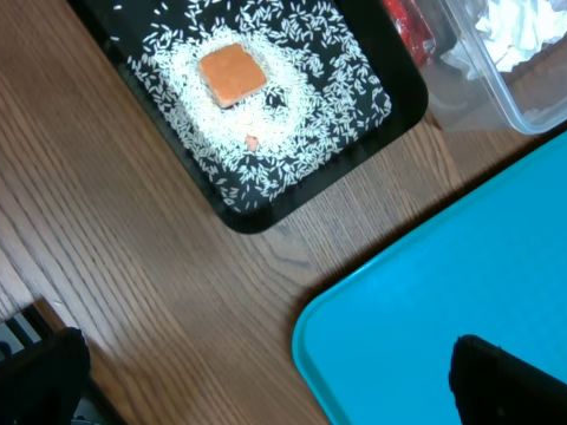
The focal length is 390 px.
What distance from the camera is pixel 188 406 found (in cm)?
32.6

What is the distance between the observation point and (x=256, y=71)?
284 millimetres

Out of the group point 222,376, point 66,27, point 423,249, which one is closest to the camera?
point 66,27

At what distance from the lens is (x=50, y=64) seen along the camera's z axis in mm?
277

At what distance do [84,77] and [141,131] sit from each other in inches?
2.23

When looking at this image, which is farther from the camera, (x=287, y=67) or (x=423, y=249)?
(x=423, y=249)

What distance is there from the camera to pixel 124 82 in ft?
0.94

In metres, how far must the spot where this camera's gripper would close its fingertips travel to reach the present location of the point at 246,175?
0.23

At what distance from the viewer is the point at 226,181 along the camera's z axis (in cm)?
31.0

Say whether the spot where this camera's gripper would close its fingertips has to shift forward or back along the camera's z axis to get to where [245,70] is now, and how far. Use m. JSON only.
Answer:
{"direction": "forward", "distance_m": 0.187}

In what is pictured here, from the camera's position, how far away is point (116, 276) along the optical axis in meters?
0.30

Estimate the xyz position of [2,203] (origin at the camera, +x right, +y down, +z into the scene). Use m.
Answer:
(-0.212, -0.007, 0.280)

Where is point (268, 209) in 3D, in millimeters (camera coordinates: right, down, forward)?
(-13, -2, 319)

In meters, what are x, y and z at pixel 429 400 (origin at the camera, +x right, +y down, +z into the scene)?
(0.141, 0.182, 0.372)

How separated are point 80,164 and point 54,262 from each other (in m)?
0.08

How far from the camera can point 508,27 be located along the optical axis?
11.79 inches

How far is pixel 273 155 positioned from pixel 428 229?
0.16 m

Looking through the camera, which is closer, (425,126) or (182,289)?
(182,289)

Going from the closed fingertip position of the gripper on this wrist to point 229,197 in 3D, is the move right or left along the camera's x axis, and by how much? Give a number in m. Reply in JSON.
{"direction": "left", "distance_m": 0.040}

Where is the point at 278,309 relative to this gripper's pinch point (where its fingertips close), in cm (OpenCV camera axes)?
(-0.1, 5.1, 23.9)

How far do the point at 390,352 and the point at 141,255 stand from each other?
241mm

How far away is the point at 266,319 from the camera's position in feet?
1.09

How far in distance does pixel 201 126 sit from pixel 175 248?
0.10m

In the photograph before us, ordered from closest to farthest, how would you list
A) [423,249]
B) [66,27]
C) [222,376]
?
[66,27] < [222,376] < [423,249]

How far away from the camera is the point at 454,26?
243mm

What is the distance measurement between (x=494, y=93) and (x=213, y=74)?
189mm
